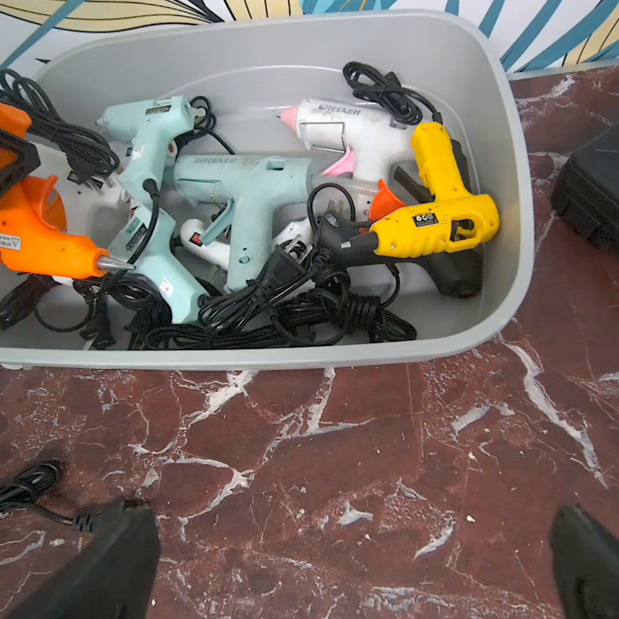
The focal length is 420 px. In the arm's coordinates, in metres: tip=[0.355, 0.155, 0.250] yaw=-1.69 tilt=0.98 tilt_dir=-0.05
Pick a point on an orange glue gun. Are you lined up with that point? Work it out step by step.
Orange glue gun: pixel (17, 235)
Going straight down, the gripper lands at: (387, 540)
Offset right in the picture ≈ -0.260 m
Offset up in the picture ≈ 0.180 m
Picture right, in the arm's axes = (cos(yaw), sin(yaw)) = (cos(-1.69), sin(-1.69)) = (-0.119, -0.993)
Picture up, in the arm's axes = (-sin(yaw), cos(yaw)) = (0.993, -0.119)
Move = offset right * picture right + offset up * picture up = -0.260 * (-0.119, -0.993) + 0.180 * (0.993, -0.119) = (0.210, 0.237) m
New position = tip + move = (0.355, 0.155) + (0.210, 0.237) = (0.565, 0.392) m
Distance to move = sqrt(0.210^2 + 0.237^2) = 0.317 m
Lined up (within 0.02 m)? 0.317 >= 0.02, so no
